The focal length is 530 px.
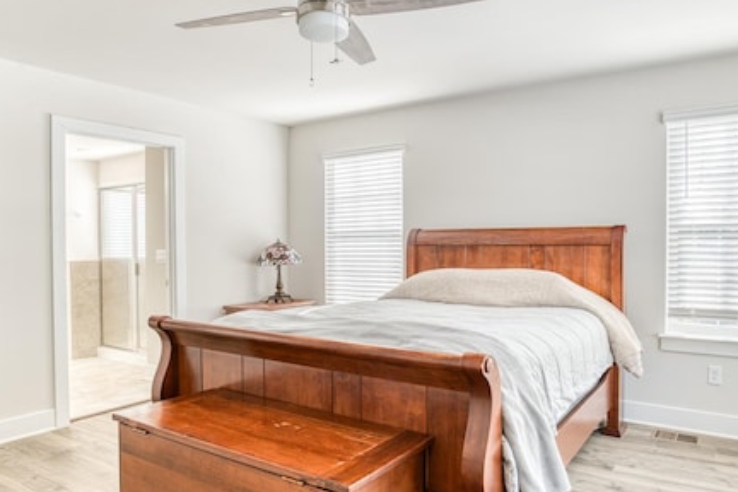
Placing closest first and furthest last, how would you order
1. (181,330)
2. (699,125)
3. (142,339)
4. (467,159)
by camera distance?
(181,330) < (699,125) < (467,159) < (142,339)

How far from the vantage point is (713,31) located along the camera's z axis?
110 inches

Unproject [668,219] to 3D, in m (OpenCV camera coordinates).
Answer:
(1.96, -0.17, 3.32)

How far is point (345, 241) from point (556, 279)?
2.27 metres

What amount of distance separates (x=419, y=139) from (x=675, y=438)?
2901mm

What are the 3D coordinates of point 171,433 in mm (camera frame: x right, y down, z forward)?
(-626, 602, 1766)

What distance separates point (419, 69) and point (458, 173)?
996mm

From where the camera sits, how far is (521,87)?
3899 millimetres

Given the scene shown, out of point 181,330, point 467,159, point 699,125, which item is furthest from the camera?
point 467,159

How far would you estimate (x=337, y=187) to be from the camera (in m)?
5.09

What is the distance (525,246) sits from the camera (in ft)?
12.5

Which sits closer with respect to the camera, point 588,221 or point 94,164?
point 588,221

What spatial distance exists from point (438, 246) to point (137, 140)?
2.43 metres

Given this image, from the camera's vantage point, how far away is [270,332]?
7.31 feet

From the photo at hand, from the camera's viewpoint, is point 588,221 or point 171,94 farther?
point 171,94

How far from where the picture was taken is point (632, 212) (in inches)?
135

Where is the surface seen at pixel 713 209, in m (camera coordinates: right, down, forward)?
(2.16, -0.23, 3.16)

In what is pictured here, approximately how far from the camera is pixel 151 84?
4.08 meters

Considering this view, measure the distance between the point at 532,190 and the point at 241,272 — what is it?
2717 millimetres

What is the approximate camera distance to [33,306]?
368cm

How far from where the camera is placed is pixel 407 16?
2.75 m

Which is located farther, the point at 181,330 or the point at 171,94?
the point at 171,94

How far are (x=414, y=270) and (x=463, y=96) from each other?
1.44 metres
